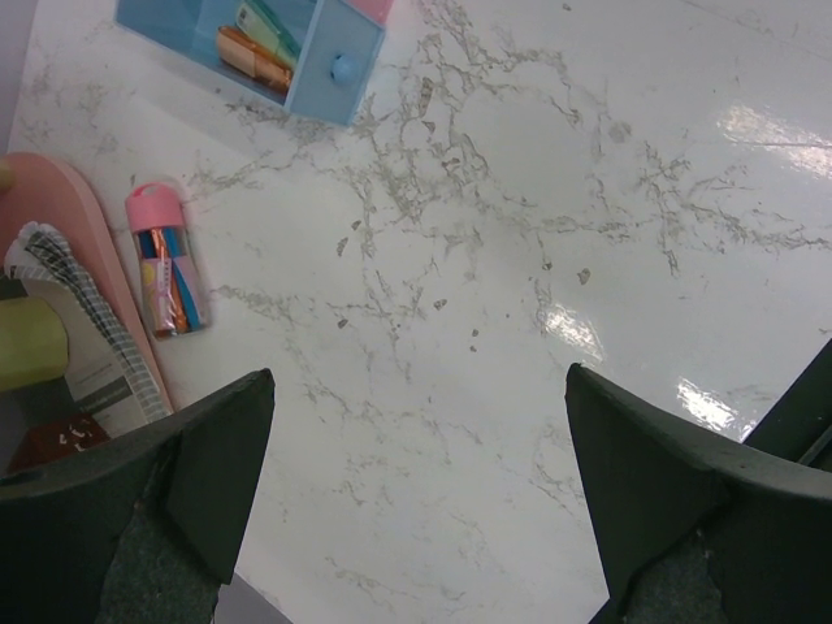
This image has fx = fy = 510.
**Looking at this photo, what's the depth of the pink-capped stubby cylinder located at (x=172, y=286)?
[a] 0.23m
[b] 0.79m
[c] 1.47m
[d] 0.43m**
d

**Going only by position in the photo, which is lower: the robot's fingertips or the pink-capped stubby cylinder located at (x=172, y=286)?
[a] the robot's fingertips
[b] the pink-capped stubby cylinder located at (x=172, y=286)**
a

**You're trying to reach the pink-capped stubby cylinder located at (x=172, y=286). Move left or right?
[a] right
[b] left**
b

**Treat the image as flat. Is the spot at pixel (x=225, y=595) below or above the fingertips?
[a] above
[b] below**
b

